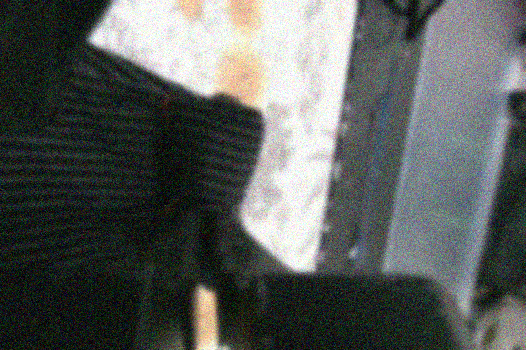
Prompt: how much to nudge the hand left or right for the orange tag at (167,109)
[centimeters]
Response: 2.0 centimeters to the left.

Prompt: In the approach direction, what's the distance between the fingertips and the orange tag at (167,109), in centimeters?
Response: Approximately 3.2 centimeters.

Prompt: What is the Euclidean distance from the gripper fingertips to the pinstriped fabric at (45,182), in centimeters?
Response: Approximately 6.9 centimeters.

